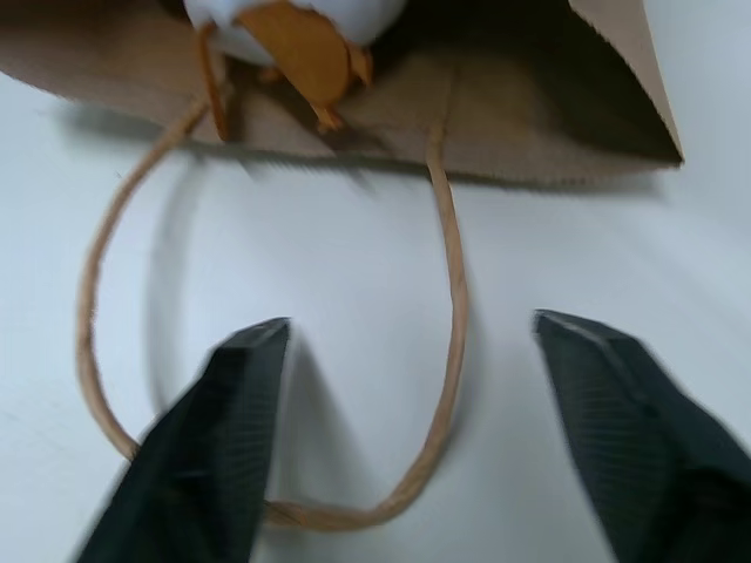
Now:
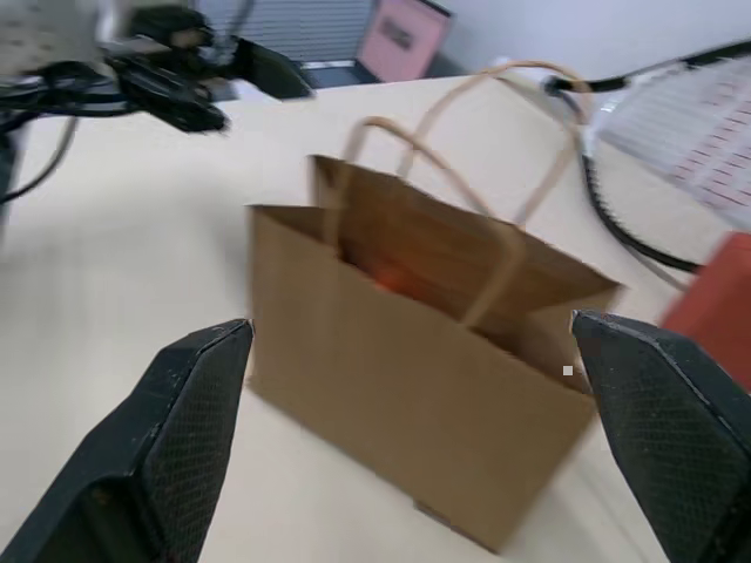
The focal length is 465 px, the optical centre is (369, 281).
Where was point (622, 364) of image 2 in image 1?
on the gripper
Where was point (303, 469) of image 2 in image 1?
[319, 327]
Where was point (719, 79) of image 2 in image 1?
out of view
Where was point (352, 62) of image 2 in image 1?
out of view
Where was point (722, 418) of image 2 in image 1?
on the gripper
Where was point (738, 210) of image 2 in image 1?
out of view
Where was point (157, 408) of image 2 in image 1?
on the gripper
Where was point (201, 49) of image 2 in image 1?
out of view
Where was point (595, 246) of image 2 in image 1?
out of view
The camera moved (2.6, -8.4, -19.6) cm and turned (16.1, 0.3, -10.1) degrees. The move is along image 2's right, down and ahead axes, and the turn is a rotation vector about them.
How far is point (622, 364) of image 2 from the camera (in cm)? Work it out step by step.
Match in image 1: it moves with the camera, so can't triangulate
Depth by eye ≈ 8.4 cm
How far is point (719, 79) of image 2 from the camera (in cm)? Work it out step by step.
Match in image 1: out of view, so can't triangulate
Depth by eye ≈ 58.6 cm
